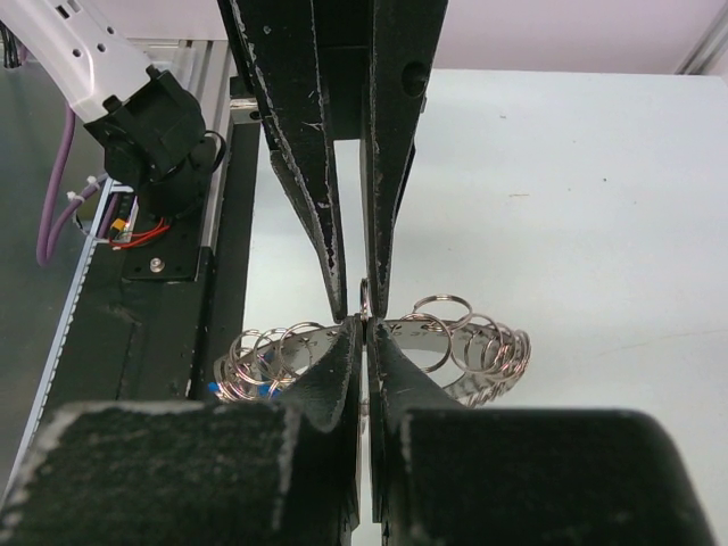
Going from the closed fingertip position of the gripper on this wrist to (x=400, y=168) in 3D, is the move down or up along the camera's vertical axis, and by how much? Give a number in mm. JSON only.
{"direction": "up", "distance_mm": 51}

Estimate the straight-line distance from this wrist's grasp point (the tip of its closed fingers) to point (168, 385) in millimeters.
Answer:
304

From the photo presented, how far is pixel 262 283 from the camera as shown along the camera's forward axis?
44.9cm

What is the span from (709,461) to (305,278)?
1.326 feet

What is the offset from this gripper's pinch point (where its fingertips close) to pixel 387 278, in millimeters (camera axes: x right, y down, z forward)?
(8, -16, 8)

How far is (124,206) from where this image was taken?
483mm

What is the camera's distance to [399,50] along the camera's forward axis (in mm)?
122

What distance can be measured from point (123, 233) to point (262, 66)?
409 mm

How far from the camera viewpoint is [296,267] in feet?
1.506

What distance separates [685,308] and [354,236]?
1.181ft

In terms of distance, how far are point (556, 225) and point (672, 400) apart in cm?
21.3

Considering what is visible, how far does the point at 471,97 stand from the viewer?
2.023 ft

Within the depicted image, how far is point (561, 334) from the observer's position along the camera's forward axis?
0.442 metres

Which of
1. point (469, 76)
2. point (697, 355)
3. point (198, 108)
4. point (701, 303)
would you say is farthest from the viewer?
point (469, 76)

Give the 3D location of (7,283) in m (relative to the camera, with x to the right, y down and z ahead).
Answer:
(-0.355, 0.008, 0.431)

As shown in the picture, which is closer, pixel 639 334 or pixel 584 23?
pixel 639 334

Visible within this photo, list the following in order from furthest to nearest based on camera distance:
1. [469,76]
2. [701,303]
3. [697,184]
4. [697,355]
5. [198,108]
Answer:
[469,76]
[697,184]
[701,303]
[697,355]
[198,108]

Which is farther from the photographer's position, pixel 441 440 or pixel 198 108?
pixel 198 108

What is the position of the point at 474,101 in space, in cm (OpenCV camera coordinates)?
(14.6, -24.1, 61.3)

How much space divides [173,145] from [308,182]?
304 mm

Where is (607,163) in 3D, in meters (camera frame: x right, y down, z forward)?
(0.309, -0.146, 0.571)

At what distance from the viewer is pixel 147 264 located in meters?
0.441

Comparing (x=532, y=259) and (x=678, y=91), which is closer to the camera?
(x=532, y=259)

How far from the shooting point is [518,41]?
2.178 ft

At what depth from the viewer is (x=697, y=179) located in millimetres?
567

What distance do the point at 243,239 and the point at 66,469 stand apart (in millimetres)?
466

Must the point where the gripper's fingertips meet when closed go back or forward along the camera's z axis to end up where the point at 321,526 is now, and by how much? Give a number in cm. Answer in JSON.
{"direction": "back", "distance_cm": 9.5}
